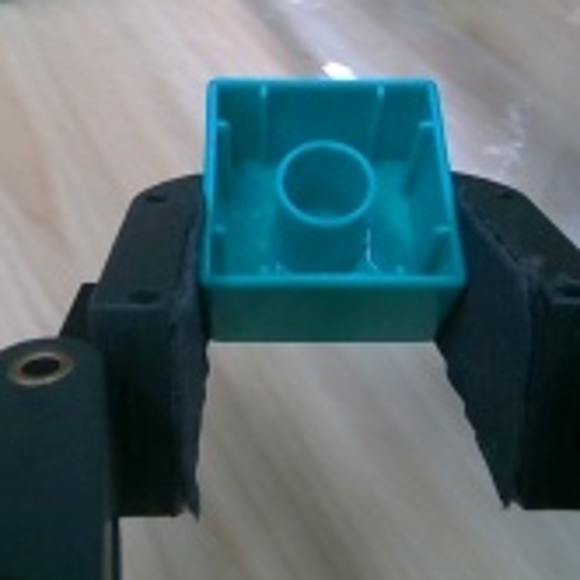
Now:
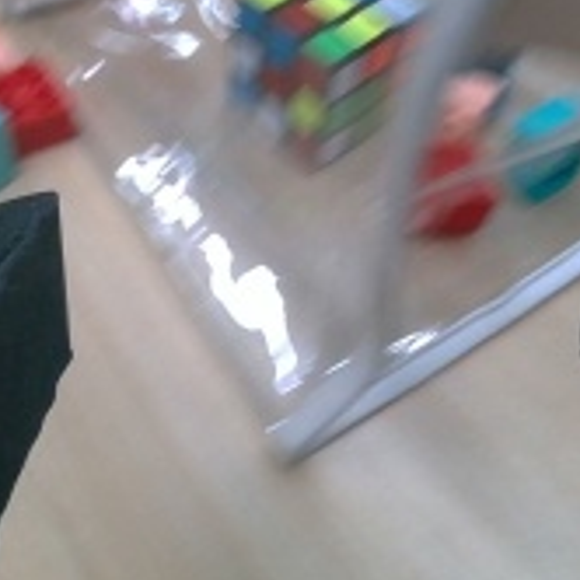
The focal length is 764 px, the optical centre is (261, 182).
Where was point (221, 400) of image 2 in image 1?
hidden
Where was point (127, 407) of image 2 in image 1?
hidden
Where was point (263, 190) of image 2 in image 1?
out of view
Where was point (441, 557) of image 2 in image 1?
out of view
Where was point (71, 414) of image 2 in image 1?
hidden
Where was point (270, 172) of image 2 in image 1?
out of view
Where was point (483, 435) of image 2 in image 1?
out of view
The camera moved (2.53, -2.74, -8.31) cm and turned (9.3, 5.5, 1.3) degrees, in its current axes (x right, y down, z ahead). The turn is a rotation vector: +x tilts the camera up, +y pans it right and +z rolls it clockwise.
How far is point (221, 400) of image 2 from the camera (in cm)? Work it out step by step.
Match in image 1: hidden, so can't triangulate
Depth: about 24.3 cm
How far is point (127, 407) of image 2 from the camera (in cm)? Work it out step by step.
Match in image 1: hidden, so can't triangulate
Depth: about 23.8 cm
